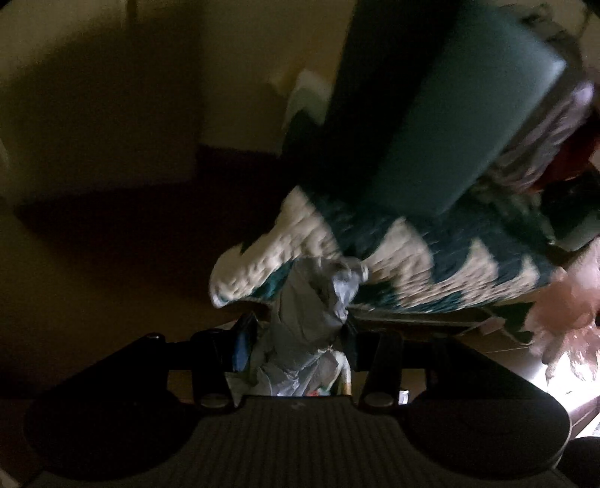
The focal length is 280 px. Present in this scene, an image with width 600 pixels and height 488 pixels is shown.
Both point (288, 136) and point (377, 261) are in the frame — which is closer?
point (377, 261)

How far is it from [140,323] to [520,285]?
2.723ft

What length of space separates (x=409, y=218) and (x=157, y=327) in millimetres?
584

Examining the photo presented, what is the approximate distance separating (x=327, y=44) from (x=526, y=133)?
1.581 feet

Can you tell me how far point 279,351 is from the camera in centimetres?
11.7

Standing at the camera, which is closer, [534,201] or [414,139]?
[414,139]

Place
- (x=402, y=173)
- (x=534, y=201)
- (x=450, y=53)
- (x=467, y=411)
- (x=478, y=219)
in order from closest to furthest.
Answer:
(x=467, y=411) → (x=450, y=53) → (x=402, y=173) → (x=478, y=219) → (x=534, y=201)

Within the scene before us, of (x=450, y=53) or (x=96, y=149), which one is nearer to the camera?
(x=450, y=53)

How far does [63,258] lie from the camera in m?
0.61

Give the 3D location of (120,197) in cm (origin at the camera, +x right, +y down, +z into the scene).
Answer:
(-55.4, -16.6, 75.1)

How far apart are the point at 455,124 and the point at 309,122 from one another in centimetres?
27.4

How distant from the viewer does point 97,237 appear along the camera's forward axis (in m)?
0.67

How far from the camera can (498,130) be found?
22.7 cm

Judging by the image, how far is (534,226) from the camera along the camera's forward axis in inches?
18.48

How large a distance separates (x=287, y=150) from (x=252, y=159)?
0.45 m

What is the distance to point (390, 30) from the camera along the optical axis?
0.590 ft

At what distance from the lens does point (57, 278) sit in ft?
1.91

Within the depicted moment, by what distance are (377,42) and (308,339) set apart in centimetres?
25.6

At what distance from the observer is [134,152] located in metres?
0.65

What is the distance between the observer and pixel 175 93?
21.38 inches

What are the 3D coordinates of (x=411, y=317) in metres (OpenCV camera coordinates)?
(0.268, 0.157, 0.614)

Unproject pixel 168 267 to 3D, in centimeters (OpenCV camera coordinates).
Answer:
(-33.3, 4.5, 67.6)

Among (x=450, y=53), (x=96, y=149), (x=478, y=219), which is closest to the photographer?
(x=450, y=53)
